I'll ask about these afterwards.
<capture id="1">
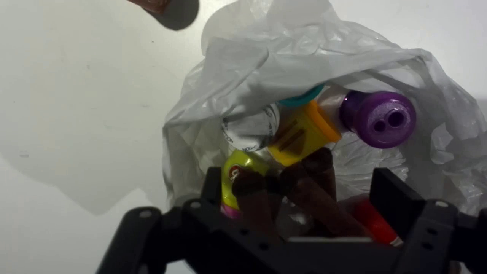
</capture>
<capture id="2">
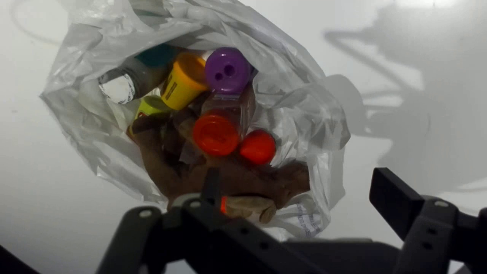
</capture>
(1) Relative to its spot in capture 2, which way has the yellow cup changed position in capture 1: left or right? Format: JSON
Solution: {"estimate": "right"}
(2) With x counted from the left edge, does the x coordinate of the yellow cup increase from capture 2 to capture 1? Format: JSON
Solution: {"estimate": "yes"}
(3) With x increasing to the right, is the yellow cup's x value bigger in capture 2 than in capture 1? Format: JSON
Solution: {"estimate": "no"}
